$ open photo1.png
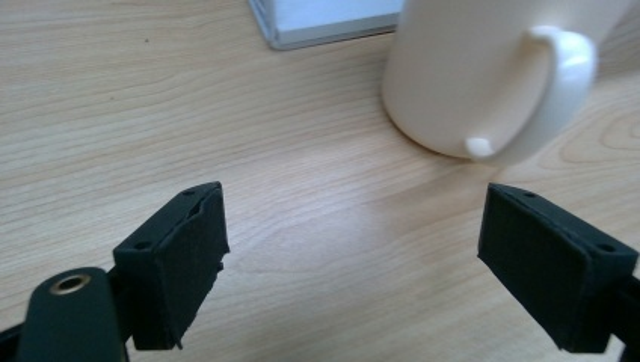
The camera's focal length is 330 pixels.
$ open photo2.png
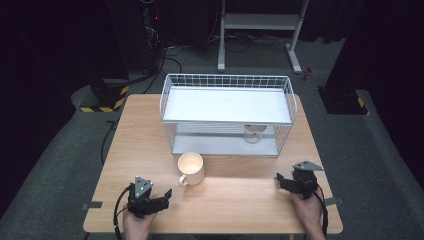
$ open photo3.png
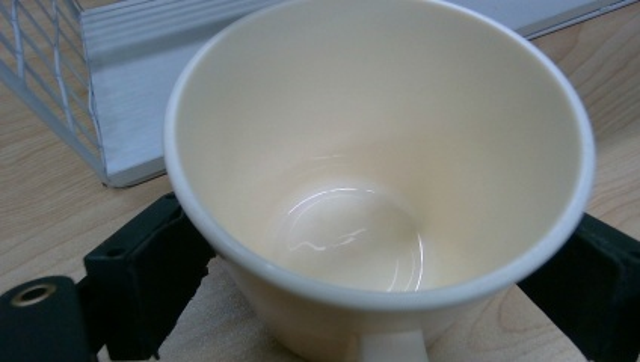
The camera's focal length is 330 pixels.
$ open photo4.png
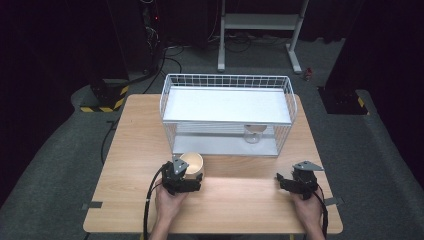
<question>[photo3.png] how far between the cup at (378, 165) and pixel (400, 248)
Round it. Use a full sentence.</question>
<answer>From the cup at (378, 165) to pixel (400, 248) it is 3 centimeters.</answer>
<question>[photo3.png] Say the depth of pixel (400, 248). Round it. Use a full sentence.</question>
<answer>Seen from the camera, pixel (400, 248) lies at a depth of 13 centimeters.</answer>
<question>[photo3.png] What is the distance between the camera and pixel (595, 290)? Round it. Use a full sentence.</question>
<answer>The distance from the camera to pixel (595, 290) comes out to 6 centimeters.</answer>
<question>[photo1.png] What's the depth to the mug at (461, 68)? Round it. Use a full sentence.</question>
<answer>The camera is separated from the mug at (461, 68) by 13 centimeters.</answer>
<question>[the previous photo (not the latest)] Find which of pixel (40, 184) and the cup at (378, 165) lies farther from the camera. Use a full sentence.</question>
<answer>Given pixel (40, 184) and the cup at (378, 165), the farther one from the lens is pixel (40, 184).</answer>
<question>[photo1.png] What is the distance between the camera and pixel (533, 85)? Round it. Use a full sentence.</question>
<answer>As far as I can tell, pixel (533, 85) is 12 centimeters from the camera.</answer>
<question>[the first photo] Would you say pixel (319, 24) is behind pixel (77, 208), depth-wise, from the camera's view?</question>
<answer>Yes</answer>
